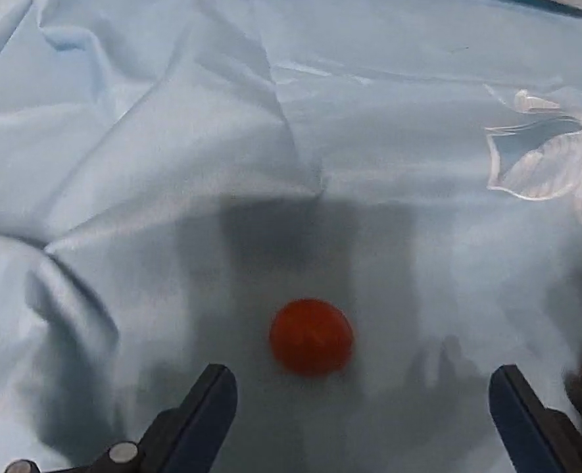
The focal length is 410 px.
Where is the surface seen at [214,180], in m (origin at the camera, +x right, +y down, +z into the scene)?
(-0.029, -0.021, 0.148)

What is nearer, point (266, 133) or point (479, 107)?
point (266, 133)

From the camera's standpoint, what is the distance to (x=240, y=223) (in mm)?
147

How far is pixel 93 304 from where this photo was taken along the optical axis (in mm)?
139

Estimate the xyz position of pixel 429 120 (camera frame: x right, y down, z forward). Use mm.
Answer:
(74, -65, 206)

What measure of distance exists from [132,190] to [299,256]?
0.237 feet

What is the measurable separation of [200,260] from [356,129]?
9.7 cm

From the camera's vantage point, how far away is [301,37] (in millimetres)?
263

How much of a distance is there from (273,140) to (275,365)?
3.57 inches

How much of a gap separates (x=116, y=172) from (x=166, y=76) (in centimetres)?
6.0

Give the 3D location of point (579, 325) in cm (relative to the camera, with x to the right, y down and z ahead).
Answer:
(13.5, 4.1, 15.1)

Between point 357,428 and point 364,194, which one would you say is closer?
point 357,428

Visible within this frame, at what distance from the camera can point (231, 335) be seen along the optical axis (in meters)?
0.148

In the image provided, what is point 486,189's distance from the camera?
167mm

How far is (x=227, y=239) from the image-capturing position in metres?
0.148

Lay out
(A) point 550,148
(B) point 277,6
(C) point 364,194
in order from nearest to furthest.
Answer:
(C) point 364,194 → (A) point 550,148 → (B) point 277,6

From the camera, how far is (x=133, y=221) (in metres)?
0.139

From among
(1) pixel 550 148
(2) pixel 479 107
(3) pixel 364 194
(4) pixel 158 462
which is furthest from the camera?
(2) pixel 479 107

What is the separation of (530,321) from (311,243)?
0.103 metres

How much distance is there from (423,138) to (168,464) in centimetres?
16.7

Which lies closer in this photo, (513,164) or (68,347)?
(68,347)

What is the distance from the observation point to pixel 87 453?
10.6 cm

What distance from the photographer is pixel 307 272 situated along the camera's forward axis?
0.159m
